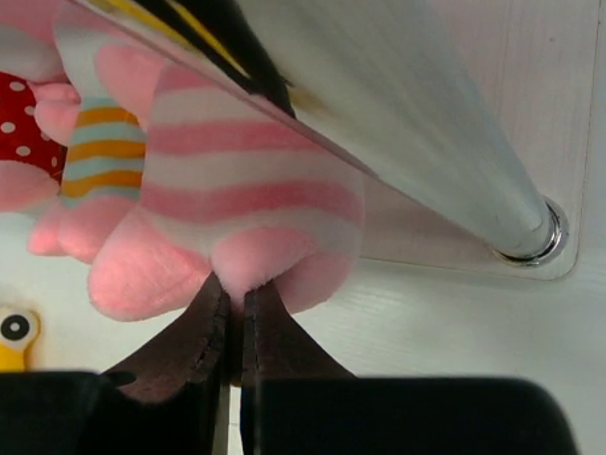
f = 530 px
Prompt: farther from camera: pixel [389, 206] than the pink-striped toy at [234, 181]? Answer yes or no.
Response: Yes

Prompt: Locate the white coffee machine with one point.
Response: I can't answer that: there isn't a white coffee machine in the photo.

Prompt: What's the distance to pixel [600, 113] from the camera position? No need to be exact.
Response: As far as I can tell, pixel [600, 113] is 27cm from the camera.

